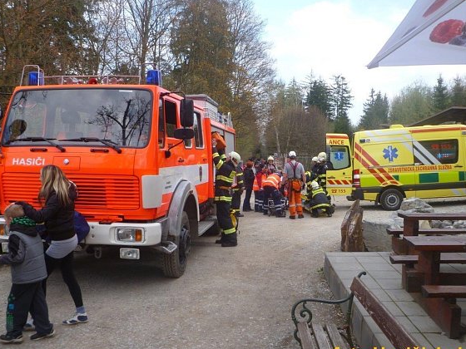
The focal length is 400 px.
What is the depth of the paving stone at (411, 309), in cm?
378.5
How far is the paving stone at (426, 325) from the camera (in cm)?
340.6
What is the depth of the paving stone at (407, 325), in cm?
344.1
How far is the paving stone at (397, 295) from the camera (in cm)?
414.8
